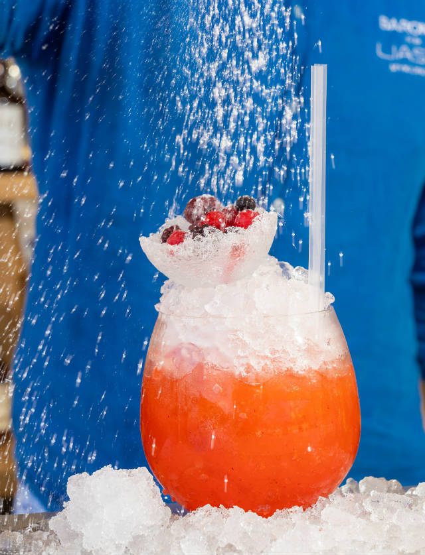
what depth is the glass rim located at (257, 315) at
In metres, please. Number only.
0.421
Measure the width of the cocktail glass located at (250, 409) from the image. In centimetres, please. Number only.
9.6
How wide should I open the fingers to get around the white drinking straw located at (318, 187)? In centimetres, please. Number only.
0.6
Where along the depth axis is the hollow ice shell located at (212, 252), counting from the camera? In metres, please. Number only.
0.421
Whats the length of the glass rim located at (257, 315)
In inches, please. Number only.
3.1
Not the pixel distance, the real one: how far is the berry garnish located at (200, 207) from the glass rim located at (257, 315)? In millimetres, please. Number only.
60
